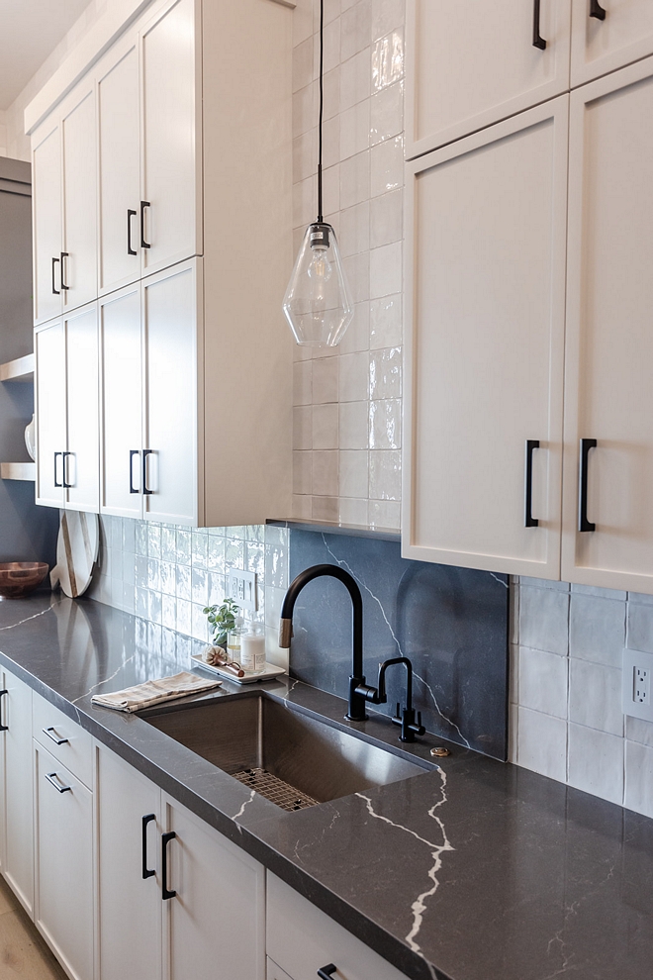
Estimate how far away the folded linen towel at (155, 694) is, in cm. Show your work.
Edge pixels: (103, 707), (210, 679)
Actual size ≈ 28.5 cm
Size in pixels = √((210 − 103)² + (707 − 679)²) = 111 px
Focal length ≈ 790 px
Distance from the camera = focal length × actual size ÷ size in pixels = 790 × 28.5 ÷ 111 = 202.8 cm
